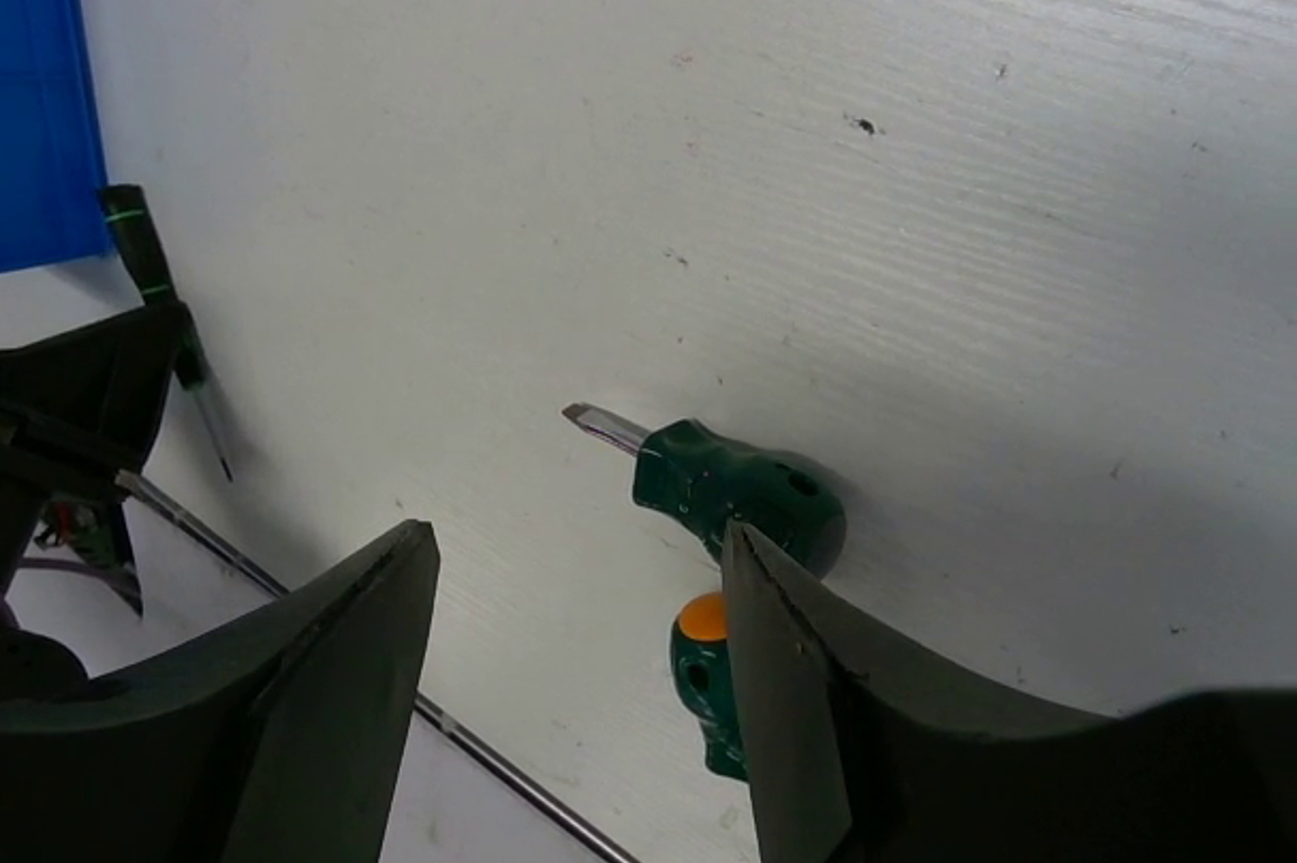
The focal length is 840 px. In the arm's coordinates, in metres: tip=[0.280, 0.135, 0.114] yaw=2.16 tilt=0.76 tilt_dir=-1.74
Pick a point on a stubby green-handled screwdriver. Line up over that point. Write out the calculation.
Stubby green-handled screwdriver: at (701, 477)
Spot straight below the gripper: (806, 388)
Gap right in the image ≈ -0.018 m
Gap up in the image ≈ -0.024 m
Image right, in the arm's axes = (cos(yaw), sin(yaw)) = (cos(2.16), sin(2.16)) = (-0.556, 0.831)
Image up, in the arm's axes = (-sin(yaw), cos(yaw)) = (-0.831, -0.556)
Move = gap right × image right + gap up × image up = -0.018 × (-0.556, 0.831) + (-0.024) × (-0.831, -0.556) = (0.030, -0.002) m
New position = tip + move = (0.280, 0.135) + (0.030, -0.002) = (0.310, 0.133) m
Length of the move = √(0.030² + (-0.002)²) = 0.030 m
Lined up before moving (within 0.02 m)? 0.030 ≥ 0.02, so no
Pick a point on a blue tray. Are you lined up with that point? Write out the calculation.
Blue tray: at (18, 165)
Spot straight below the gripper: (806, 388)
Gap right in the image ≈ -0.358 m
Gap up in the image ≈ 0.044 m
Image right, in the arm's axes = (cos(yaw), sin(yaw)) = (cos(2.16), sin(2.16)) = (-0.556, 0.831)
Image up, in the arm's axes = (-sin(yaw), cos(yaw)) = (-0.831, -0.556)
Move = gap right × image right + gap up × image up = -0.358 × (-0.556, 0.831) + 0.044 × (-0.831, -0.556) = (0.162, -0.322) m
New position = tip + move = (0.280, 0.135) + (0.162, -0.322) = (0.442, -0.187) m
Length of the move = √(0.162² + (-0.322)²) = 0.360 m
Lined up (within 0.02 m)? 0.360 ≥ 0.02, so no
